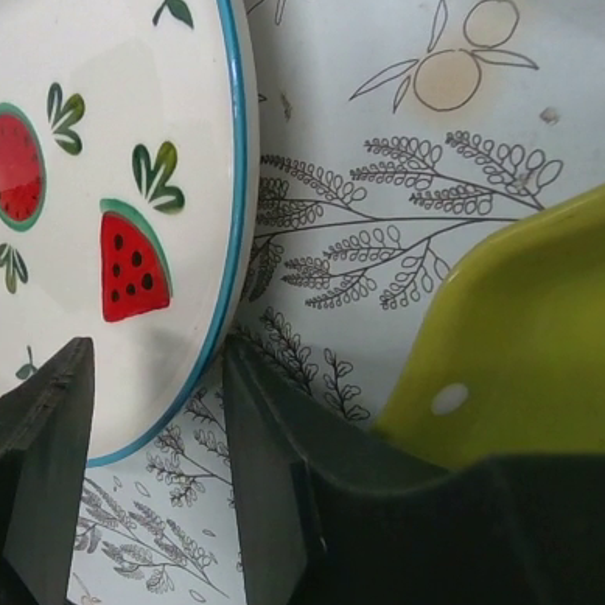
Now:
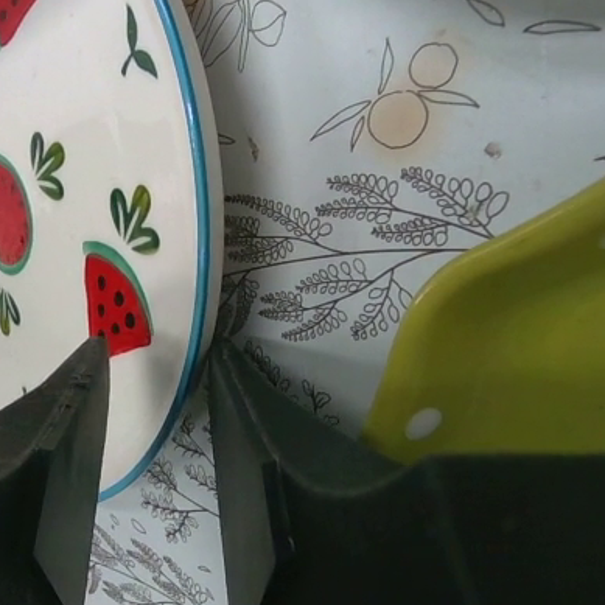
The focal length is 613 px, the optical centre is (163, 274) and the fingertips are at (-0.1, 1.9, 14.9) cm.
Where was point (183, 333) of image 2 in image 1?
[207, 298]
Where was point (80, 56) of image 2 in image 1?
[103, 3]
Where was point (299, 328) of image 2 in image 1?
[324, 296]
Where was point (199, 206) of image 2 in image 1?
[237, 167]
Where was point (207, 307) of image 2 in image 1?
[236, 274]
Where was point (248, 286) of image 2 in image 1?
[271, 251]
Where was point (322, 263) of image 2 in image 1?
[353, 229]
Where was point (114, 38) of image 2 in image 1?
out of view
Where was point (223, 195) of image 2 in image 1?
[259, 155]
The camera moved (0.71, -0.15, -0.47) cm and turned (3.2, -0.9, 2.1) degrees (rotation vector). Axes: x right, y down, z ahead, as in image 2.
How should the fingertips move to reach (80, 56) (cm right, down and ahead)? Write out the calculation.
In image 1: (103, 3)
Lens distortion: small
With the camera's turn undone = (103, 3) rotated by (-3.2, 0.9, -2.1) degrees = (105, 45)
Shift in x = 105 - 80 = 25 px
Pixels from centre = 105 - 163 = -58 px
Depth = (focal length · move right - pixels from centre · move ahead) / shift = (613 · 0.71 - (-58) · (-0.47)) / 25 = (435.23 - 27.26) / 25 = 407.97 / 25 = 16.3 cm
Right of the camera = (x - centre x) · depth / focal length = (80 - 163) · 16.3 / 613 = -2.2 cm
Down from the camera = (y - centre y) · depth / focal length = (56 - 274) · 16.3 / 613 = -5.8 cm
Offset = (right, down, depth) - fingertips = (-2.2, -5.8, 16.3) - (-0.1, 1.9, 14.9) = (-2.1, -7.7, 1.4) cm
Is that point where the fingertips would close? no
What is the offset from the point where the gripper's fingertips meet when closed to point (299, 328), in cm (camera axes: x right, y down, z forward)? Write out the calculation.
In image 1: (324, 296)
Lens distortion: small
With the camera's turn undone = (324, 296) rotated by (-3.2, 0.9, -2.1) degrees = (336, 324)
Shift in x = 336 - 299 = 37 px
Pixels from centre = 336 - 163 = 173 px
Depth = (focal length · move right - pixels from centre · move ahead) / shift = (613 · 0.71 - 173 · (-0.47)) / 37 = (435.23 - (-81.31)) / 37 = 516.54 / 37 = 14.0 cm
Right of the camera = (x - centre x) · depth / focal length = (299 - 163) · 14.0 / 613 = 3.1 cm
Down from the camera = (y - centre y) · depth / focal length = (328 - 274) · 14.0 / 613 = 1.2 cm
Offset = (right, down, depth) - fingertips = (3.1, 1.2, 14.0) - (-0.1, 1.9, 14.9) = (3.2, -0.7, -0.9) cm
Is that point where the fingertips would close? maybe
